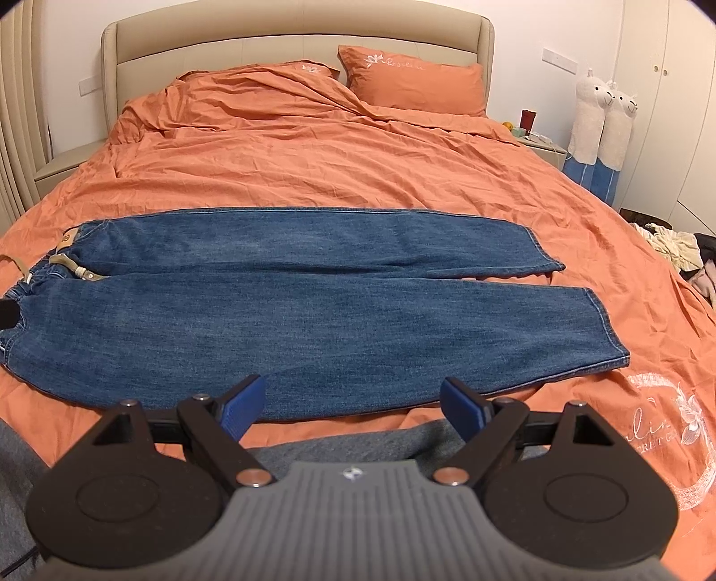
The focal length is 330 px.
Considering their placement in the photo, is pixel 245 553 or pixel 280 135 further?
pixel 280 135

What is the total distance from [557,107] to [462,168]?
156.1 cm

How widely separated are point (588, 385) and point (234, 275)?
1.509ft

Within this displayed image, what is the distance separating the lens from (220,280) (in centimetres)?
41.1

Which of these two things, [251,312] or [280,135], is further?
[280,135]

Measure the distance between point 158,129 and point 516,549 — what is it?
1374 millimetres

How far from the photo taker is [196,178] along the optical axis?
2.052 ft

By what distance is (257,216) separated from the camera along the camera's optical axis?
54.9 cm

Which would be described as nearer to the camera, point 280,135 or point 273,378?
point 273,378

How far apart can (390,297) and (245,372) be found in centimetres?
19.3

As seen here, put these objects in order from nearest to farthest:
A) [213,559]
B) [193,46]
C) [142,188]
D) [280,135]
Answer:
[213,559], [142,188], [280,135], [193,46]

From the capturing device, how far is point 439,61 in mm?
1312

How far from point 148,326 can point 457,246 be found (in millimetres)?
470

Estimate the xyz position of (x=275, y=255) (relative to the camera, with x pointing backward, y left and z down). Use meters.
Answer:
(-0.472, 0.124, -0.065)

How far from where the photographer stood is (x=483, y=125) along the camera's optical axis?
3.785 ft

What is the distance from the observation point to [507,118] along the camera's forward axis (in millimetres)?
1631

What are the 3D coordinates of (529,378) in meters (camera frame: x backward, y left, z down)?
(-0.306, -0.172, 0.080)

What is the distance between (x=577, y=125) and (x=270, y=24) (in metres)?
1.686

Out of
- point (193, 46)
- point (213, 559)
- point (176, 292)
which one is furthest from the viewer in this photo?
point (193, 46)

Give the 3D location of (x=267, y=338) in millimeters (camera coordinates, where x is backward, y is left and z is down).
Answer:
(-349, 101, 41)

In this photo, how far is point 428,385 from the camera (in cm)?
30.6

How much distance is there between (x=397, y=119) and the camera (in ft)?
3.573

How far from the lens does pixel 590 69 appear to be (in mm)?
1162
